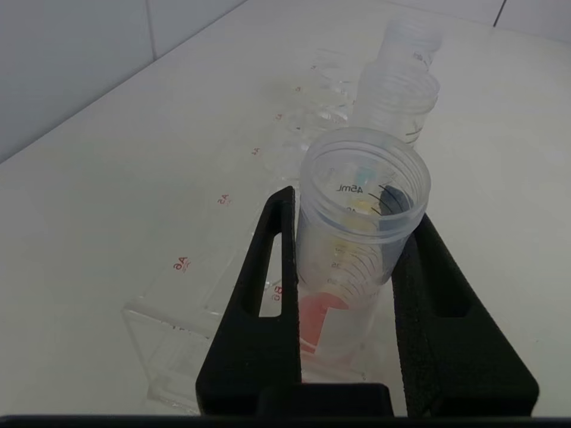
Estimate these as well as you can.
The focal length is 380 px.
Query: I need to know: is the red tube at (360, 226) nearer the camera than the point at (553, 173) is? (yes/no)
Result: Yes
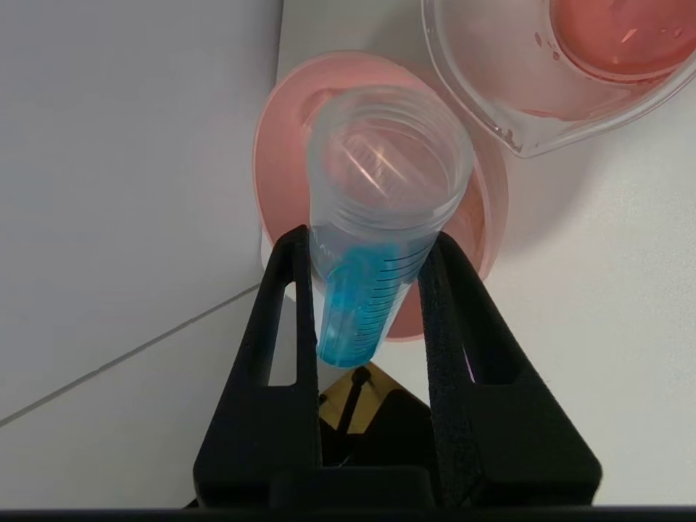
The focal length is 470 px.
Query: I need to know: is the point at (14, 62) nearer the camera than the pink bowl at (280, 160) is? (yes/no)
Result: Yes
